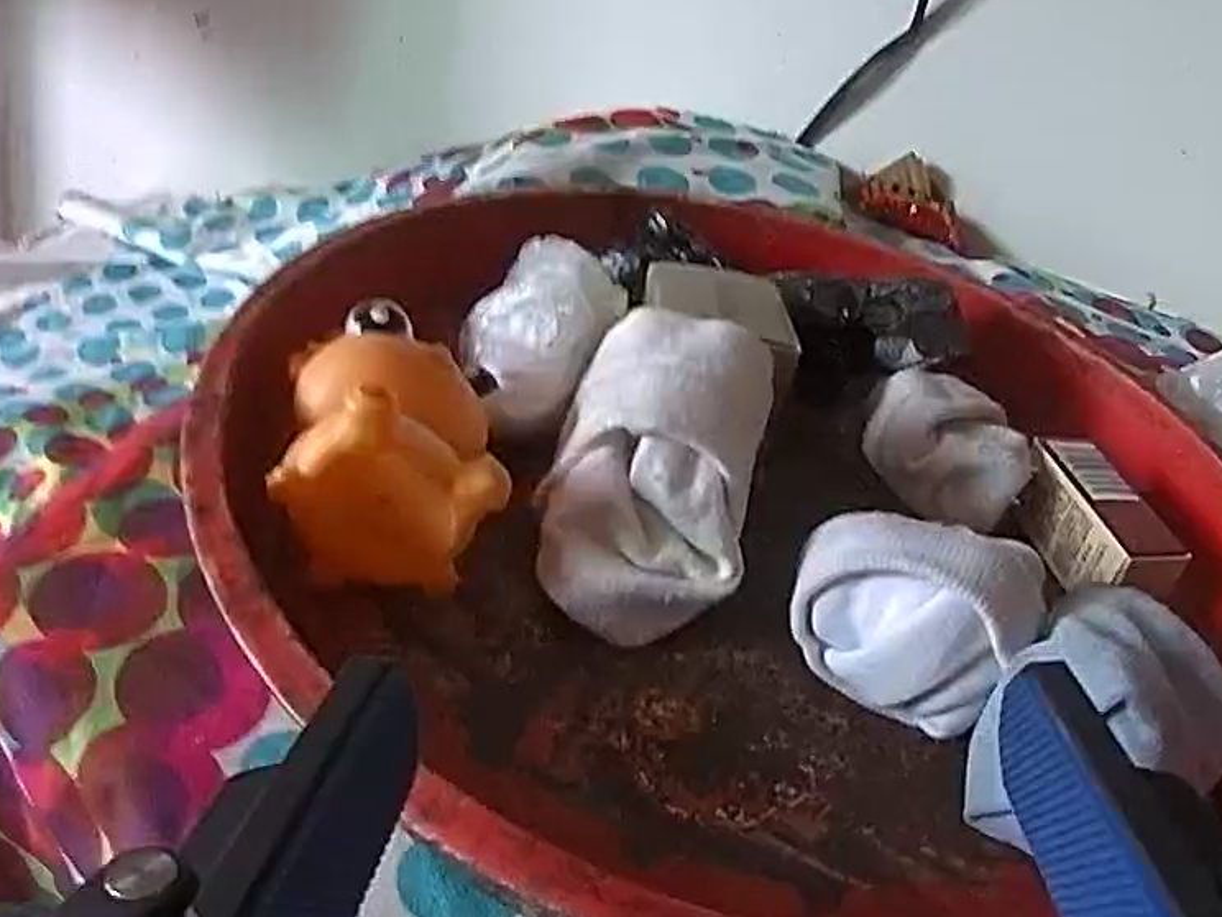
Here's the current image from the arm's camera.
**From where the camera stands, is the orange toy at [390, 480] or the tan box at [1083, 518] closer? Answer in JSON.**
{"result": "orange toy"}

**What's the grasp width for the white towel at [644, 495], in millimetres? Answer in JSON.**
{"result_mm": 48}

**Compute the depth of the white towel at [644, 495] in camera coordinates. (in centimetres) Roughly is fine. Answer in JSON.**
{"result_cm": 24}

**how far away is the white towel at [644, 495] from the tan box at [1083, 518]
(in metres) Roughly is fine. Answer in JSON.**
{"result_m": 0.14}

